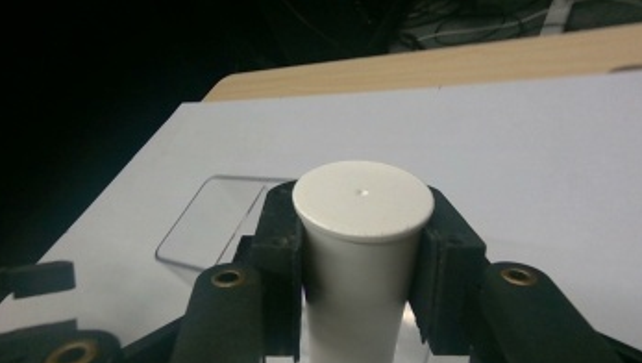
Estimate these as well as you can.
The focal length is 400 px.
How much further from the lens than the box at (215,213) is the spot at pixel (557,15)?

About 1125 mm further away.

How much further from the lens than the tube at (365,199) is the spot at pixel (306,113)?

About 363 mm further away.

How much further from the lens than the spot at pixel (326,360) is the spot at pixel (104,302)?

About 274 mm further away.

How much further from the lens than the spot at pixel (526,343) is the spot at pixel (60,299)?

About 348 mm further away.

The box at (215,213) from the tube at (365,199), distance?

Roughly 167 mm.

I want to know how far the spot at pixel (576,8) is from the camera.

Maybe 1377 mm.

